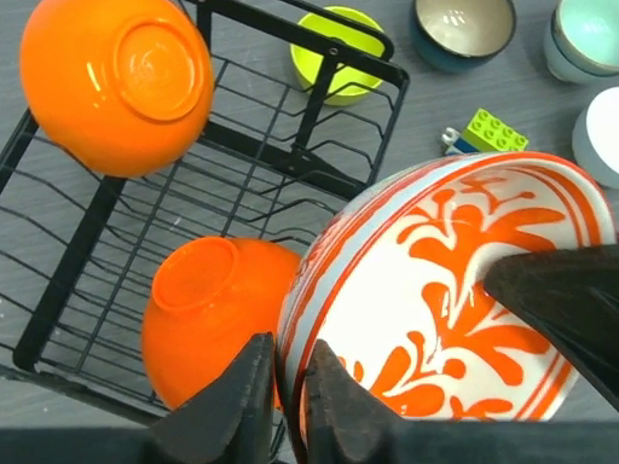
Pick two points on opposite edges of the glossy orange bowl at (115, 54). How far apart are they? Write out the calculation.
True size ≈ 10.6 cm
Edges: (22, 84), (212, 84)
Size in the image = 212 - 22 = 190 px
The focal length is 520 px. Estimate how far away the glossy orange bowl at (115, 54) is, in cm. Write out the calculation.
Depth = focal length × true size / size in the image = 520 × 10.6 / 190 = 29.0 cm
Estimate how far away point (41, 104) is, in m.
0.290
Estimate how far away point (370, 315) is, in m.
0.181
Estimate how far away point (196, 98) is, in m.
0.303
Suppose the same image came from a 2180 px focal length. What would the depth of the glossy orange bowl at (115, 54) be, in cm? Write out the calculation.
Depth = focal length × true size / size in the image = 2180 × 10.6 / 190 = 121.6 cm
